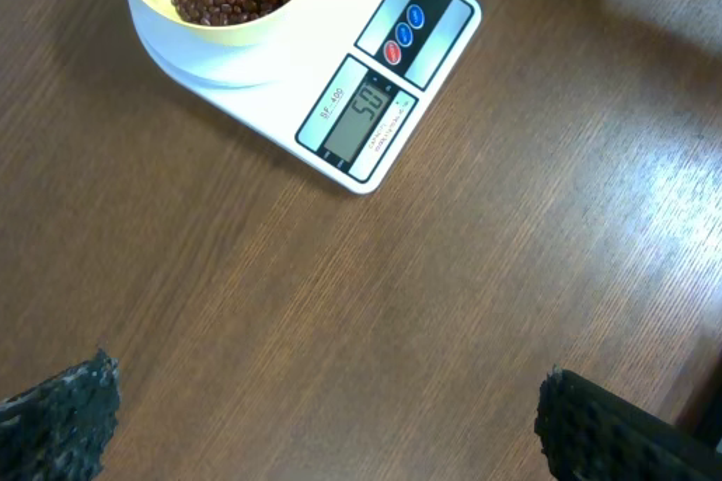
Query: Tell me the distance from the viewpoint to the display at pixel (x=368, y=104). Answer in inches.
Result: Close to 11.6 inches.
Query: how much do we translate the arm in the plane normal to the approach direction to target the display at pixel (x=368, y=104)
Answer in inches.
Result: You'd go 0.8 inches right and 0.6 inches up.
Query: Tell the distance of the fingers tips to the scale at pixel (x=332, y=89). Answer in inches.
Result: About 9.2 inches straight-line.
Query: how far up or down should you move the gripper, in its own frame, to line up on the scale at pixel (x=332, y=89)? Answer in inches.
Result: It's 1.0 inches up in the gripper's frame.
